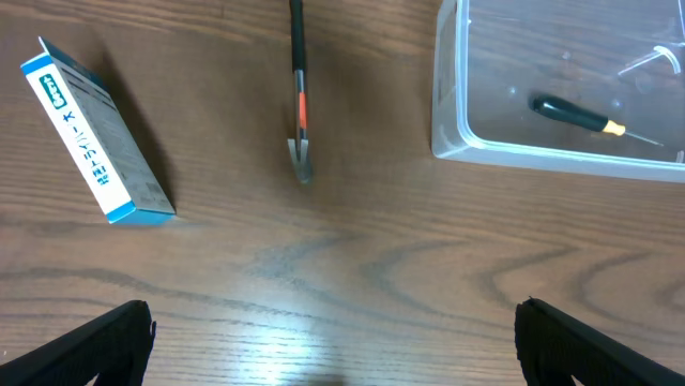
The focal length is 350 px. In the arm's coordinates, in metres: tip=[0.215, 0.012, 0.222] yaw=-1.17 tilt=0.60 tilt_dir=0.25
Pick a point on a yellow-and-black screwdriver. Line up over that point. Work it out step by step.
Yellow-and-black screwdriver: at (558, 108)
Where the gripper would land: (317, 263)
Error right in the image ≈ 0.241 m
Error up in the image ≈ 0.157 m
Image right, in the arm's axes = (cos(yaw), sin(yaw)) = (cos(-1.17), sin(-1.17)) = (0.390, -0.921)
Image up, in the arm's axes = (-sin(yaw), cos(yaw)) = (0.921, 0.390)
Move = error right × image right + error up × image up = 0.241 × (0.390, -0.921) + 0.157 × (0.921, 0.390) = (0.239, -0.161) m
Goal = tip + move = (0.215, 0.012) + (0.239, -0.161) = (0.454, -0.149) m
Distance to move = √(0.239² + (-0.161)²) = 0.288 m
Lined up to begin with (within 0.02 m)? 0.288 ≥ 0.02, so no
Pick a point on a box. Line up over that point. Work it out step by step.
Box: at (70, 89)
Where the gripper would land: (317, 263)
Error right in the image ≈ -0.184 m
Error up in the image ≈ 0.126 m
Image right, in the arm's axes = (cos(yaw), sin(yaw)) = (cos(-1.17), sin(-1.17)) = (0.390, -0.921)
Image up, in the arm's axes = (-sin(yaw), cos(yaw)) = (0.921, 0.390)
Move = error right × image right + error up × image up = -0.184 × (0.390, -0.921) + 0.126 × (0.921, 0.390) = (0.044, 0.219) m
Goal = tip + move = (0.215, 0.012) + (0.044, 0.219) = (0.259, 0.231) m
Distance to move = √(0.044² + 0.219²) = 0.223 m
Lined up to begin with (within 0.02 m)? 0.223 ≥ 0.02, so no
